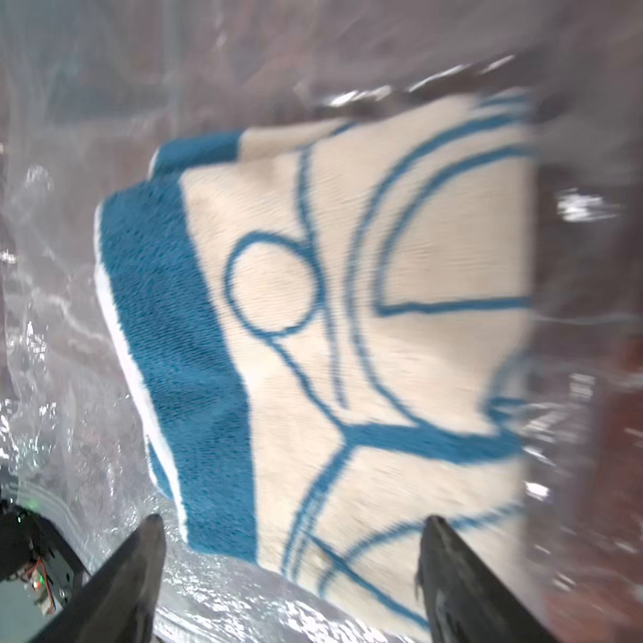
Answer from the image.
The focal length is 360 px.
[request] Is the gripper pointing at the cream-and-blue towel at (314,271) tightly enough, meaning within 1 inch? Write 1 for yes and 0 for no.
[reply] 0
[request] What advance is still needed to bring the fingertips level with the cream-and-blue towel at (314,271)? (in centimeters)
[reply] 7.8 centimeters
